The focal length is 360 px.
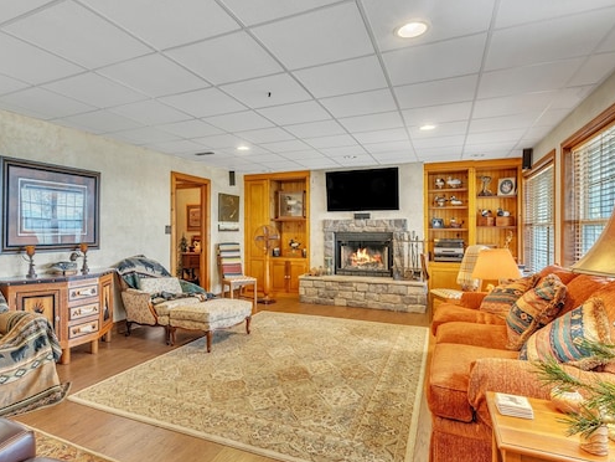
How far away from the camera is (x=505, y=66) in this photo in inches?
105

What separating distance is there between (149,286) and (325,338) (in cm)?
221

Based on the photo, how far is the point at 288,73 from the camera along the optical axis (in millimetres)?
2660

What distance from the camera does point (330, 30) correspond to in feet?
6.92

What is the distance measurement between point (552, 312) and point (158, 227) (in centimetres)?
459

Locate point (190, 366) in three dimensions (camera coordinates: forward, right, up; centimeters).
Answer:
(326, -109, -125)

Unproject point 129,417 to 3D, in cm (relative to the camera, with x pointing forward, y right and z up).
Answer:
(236, -121, -126)

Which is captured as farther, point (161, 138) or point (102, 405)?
point (161, 138)

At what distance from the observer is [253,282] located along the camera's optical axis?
6094 mm

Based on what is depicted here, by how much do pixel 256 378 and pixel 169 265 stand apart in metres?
2.85

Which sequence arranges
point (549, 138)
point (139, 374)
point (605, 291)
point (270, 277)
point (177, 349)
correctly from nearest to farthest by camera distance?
point (605, 291) → point (139, 374) → point (177, 349) → point (549, 138) → point (270, 277)

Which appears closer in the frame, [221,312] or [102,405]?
[102,405]

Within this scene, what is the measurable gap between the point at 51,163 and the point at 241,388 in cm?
307

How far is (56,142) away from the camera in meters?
3.72

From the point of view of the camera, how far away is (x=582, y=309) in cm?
193

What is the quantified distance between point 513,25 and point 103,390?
3696mm

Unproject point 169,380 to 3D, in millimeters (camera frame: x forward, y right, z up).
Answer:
(2952, -1166, -1253)

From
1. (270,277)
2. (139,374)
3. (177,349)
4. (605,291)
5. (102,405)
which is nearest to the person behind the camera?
(605,291)

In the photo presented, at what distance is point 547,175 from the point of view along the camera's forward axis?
486cm

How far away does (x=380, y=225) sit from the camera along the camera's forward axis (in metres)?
6.62

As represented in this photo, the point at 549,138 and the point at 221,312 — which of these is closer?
the point at 221,312

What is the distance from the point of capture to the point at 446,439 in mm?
1857

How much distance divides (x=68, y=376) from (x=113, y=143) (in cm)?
279
